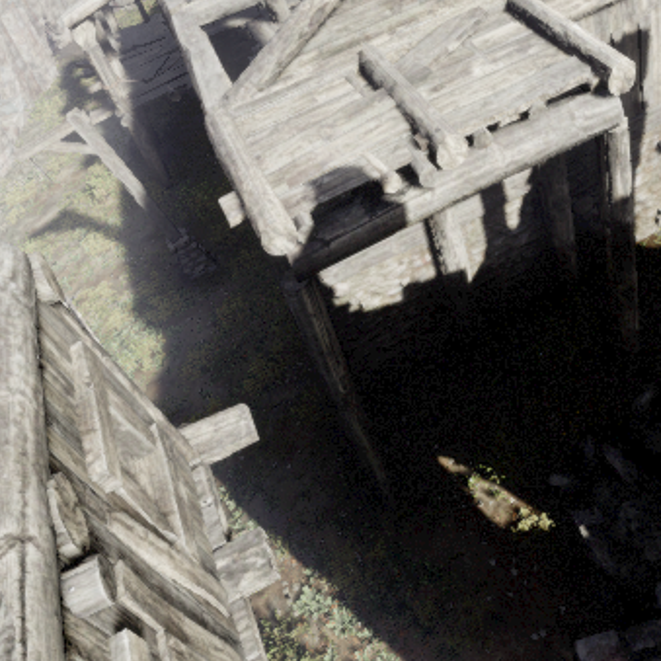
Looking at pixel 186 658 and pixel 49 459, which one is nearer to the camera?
pixel 49 459

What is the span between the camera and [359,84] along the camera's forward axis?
8.05 m

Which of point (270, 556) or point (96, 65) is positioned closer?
point (270, 556)

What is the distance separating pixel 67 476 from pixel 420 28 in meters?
7.14

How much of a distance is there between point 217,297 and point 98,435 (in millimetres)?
11288

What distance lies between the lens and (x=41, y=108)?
78.6 feet

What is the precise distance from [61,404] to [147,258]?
44.6 ft

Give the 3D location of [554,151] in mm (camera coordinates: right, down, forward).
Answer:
(2769, -2216, 7274)

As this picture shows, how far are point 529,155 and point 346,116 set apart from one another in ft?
7.61

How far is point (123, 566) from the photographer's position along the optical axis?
3.75m

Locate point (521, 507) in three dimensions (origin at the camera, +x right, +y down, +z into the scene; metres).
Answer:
(3.02, 2.74, 9.68)

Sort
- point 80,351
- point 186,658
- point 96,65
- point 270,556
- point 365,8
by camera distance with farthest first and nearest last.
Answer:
point 96,65 → point 365,8 → point 270,556 → point 80,351 → point 186,658

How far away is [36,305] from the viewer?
4.48m

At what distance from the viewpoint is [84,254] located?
60.5ft

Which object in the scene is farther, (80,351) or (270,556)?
(270,556)

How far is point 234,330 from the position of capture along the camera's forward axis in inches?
574

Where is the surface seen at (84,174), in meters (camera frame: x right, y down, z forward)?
(-7.83, -5.14, 20.89)

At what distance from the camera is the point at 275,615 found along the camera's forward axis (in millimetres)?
10234

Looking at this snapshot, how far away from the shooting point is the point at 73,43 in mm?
28260

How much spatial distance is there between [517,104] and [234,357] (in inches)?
348

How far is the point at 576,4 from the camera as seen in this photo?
27.8 feet

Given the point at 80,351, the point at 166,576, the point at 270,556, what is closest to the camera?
the point at 166,576

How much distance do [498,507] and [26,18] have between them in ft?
84.0
